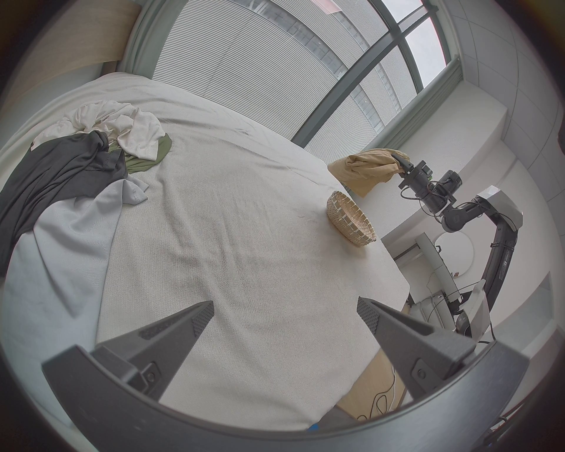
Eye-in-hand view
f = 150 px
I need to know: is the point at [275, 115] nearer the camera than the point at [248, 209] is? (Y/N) N
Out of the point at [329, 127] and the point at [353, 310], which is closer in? the point at [353, 310]
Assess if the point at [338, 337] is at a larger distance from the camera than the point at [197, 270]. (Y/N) Y
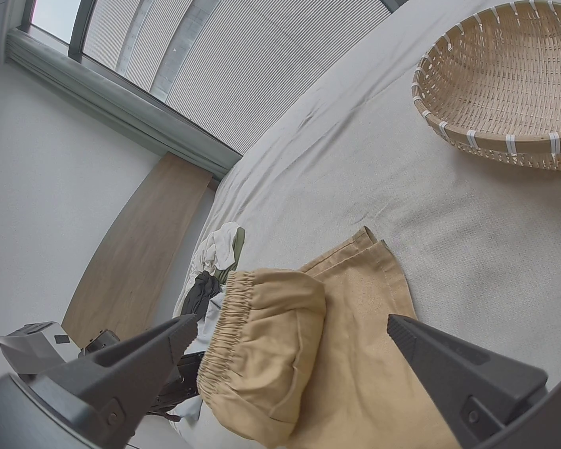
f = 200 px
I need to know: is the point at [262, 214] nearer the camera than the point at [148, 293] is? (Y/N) Y
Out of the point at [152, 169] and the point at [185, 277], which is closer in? the point at [185, 277]
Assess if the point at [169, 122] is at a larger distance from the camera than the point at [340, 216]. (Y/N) Y
